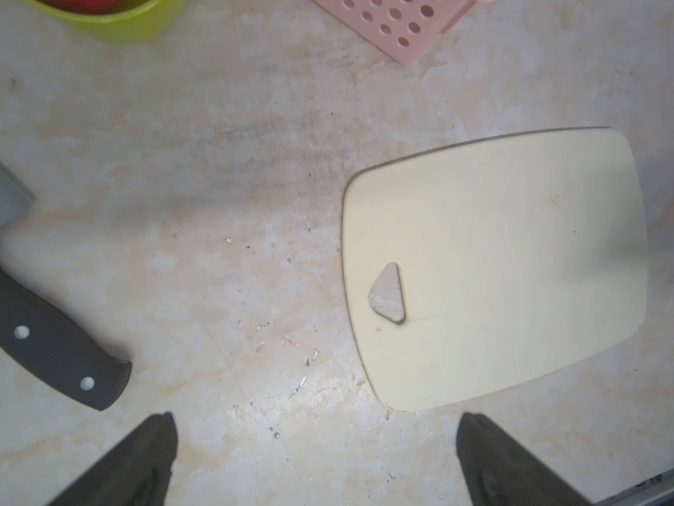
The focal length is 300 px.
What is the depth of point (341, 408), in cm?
23.5
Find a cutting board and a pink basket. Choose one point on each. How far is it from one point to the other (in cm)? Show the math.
Cutting board: pixel (507, 224), depth: about 25.4 cm
Pink basket: pixel (398, 2), depth: about 18.0 cm
Gap in the image plane: about 16.2 cm
Depth gap = 25.4 - 18.0 = 7.4 cm
Straight-line distance = sqrt(gap in the image plane^2 + depth gap^2) = sqrt(16.2^2 + 7.4^2) = 17.8 cm
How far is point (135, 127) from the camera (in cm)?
20.0
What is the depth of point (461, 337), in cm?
25.1
